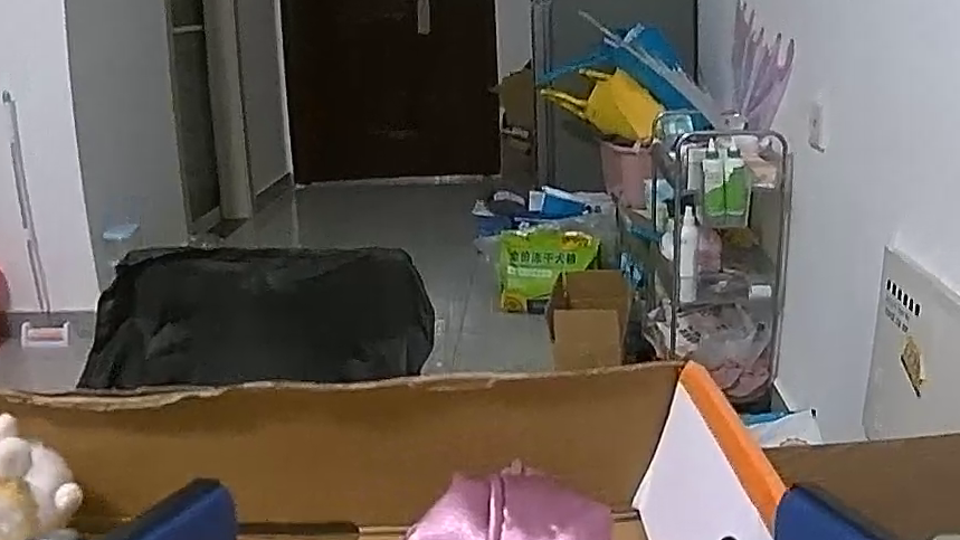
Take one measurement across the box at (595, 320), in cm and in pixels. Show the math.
Actual span ≈ 18.7 cm
Opposite edges: (547, 320), (627, 320)
Apparent span = 627 - 547 = 80 px
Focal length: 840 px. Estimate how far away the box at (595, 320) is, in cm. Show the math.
Depth = focal length * actual span / apparent span = 840 * 18.7 / 80 = 196.3 cm
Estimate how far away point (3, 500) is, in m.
0.20
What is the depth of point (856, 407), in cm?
138.3
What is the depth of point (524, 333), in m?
2.56
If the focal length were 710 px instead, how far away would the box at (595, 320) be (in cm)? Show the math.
Depth = focal length * actual span / apparent span = 710 * 18.7 / 80 = 166.0 cm
